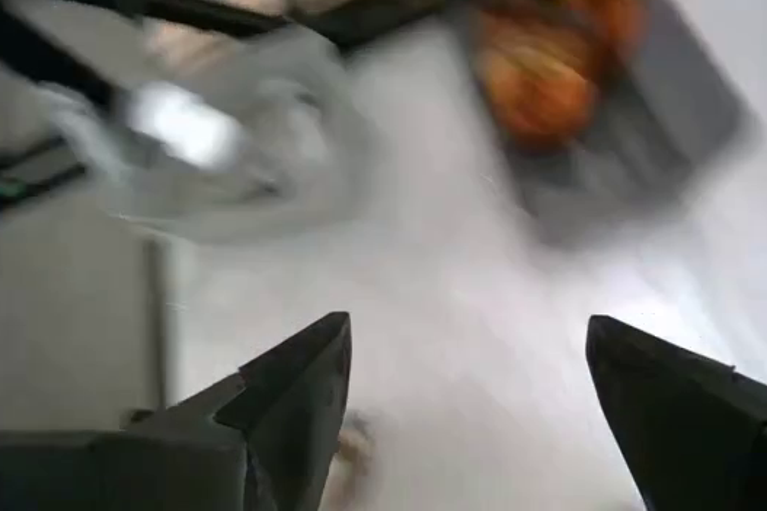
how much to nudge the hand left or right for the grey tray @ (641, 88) My estimate is 6.0in right.
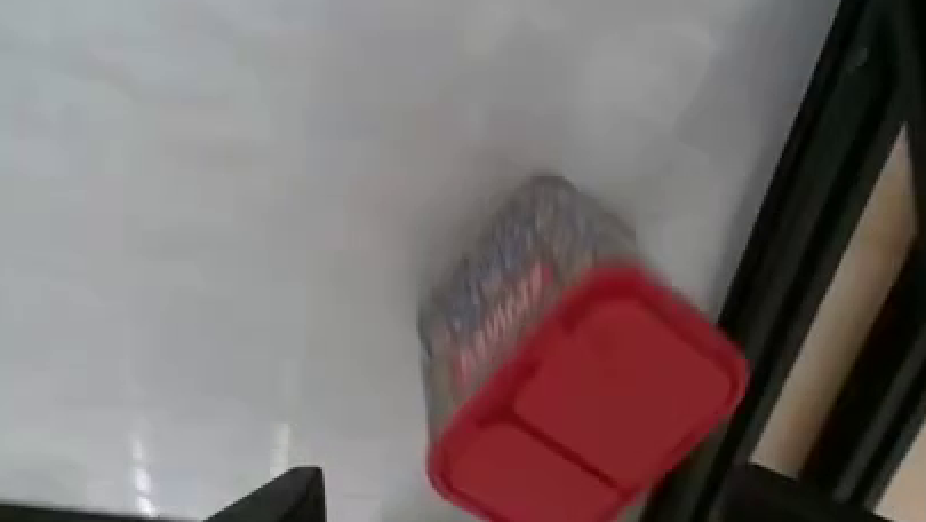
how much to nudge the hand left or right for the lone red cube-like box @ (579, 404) My estimate is 0.5in right.
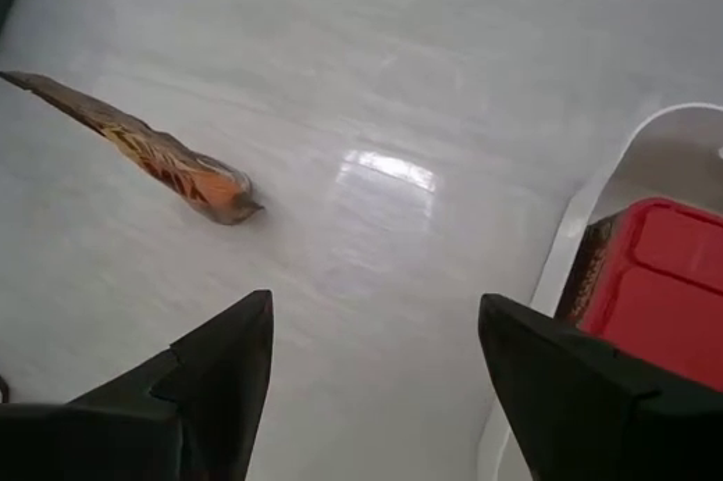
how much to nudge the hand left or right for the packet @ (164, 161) My estimate is 3.5in left.
